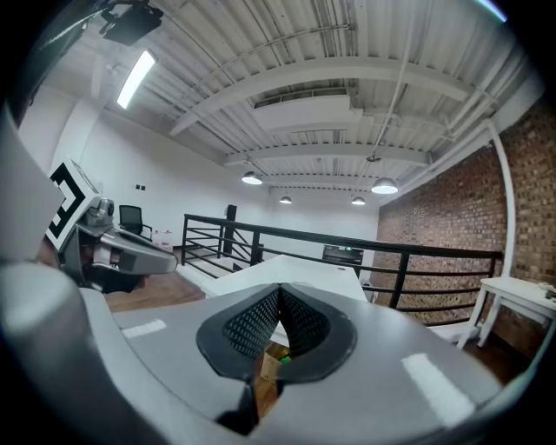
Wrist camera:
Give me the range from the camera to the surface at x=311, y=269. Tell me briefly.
The surface at x=311, y=269 sits about 0.81 meters away.
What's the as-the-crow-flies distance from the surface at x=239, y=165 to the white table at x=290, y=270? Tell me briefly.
My estimate is 4.78 meters.
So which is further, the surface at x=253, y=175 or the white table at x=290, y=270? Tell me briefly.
It's the surface at x=253, y=175.
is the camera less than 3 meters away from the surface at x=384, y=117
yep
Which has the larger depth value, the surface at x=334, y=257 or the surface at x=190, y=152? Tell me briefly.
The surface at x=334, y=257 lies farther out.
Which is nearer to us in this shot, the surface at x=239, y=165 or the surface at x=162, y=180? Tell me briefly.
The surface at x=162, y=180.
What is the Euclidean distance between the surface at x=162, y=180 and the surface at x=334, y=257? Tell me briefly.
Somewhere around 7.07 meters.
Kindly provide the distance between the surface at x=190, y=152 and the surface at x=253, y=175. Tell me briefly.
I'd say 1.95 meters.
